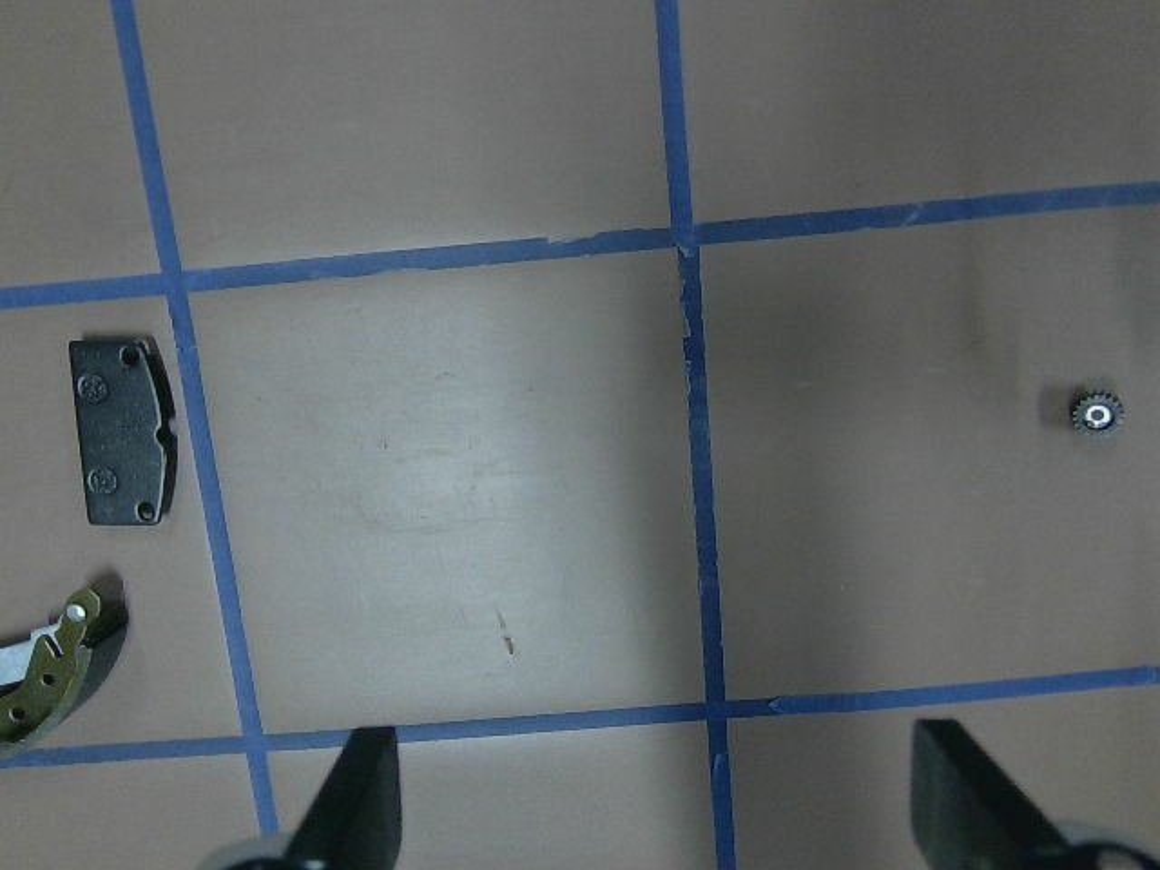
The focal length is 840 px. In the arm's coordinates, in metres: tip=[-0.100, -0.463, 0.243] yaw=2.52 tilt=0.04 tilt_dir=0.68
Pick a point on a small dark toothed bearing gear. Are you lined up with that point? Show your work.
Small dark toothed bearing gear: at (1097, 412)
Spot straight below the gripper: (619, 477)
Offset right in the image ≈ 0.225 m
Offset up in the image ≈ 0.029 m
Image right, in the arm's axes = (cos(yaw), sin(yaw)) = (cos(2.52), sin(2.52)) = (-0.813, 0.582)
Image up, in the arm's axes = (-sin(yaw), cos(yaw)) = (-0.582, -0.813)
Move = offset right × image right + offset up × image up = 0.225 × (-0.813, 0.582) + 0.029 × (-0.582, -0.813) = (-0.200, 0.107) m
New position = tip + move = (-0.100, -0.463) + (-0.200, 0.107) = (-0.300, -0.356) m
Length of the move = √((-0.200)² + 0.107²) = 0.227 m
Lined up (within 0.02 m)? 0.227 ≥ 0.02, so no
